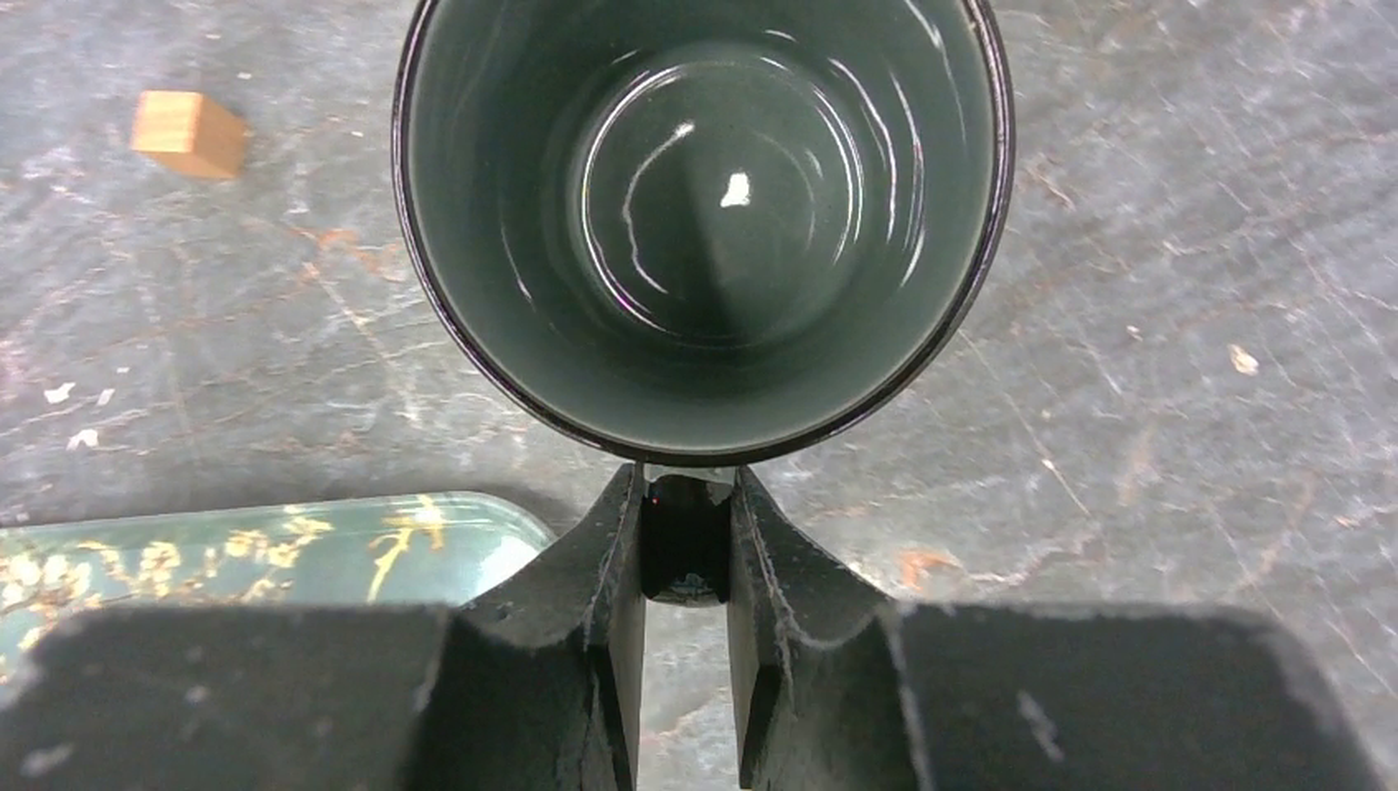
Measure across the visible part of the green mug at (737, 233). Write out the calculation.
Physical size ~ 8.7 cm
Edge pixels: (404, 233), (999, 233)
Size in pixels = 999 - 404 = 595 px
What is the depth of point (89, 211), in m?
0.306
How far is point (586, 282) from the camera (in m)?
0.137
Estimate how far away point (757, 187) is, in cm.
13.9
